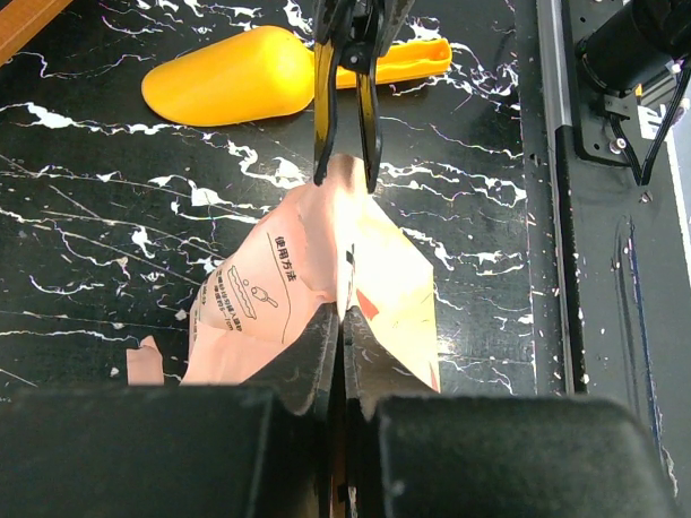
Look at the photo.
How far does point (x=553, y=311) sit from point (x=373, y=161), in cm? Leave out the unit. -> 28.8
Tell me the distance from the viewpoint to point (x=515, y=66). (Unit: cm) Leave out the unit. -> 40.4
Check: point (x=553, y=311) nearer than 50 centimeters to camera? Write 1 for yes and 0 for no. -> 1
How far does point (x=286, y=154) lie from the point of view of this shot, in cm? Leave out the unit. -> 32.2
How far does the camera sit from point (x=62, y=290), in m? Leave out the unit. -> 0.261
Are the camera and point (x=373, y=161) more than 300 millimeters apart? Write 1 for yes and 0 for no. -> 0
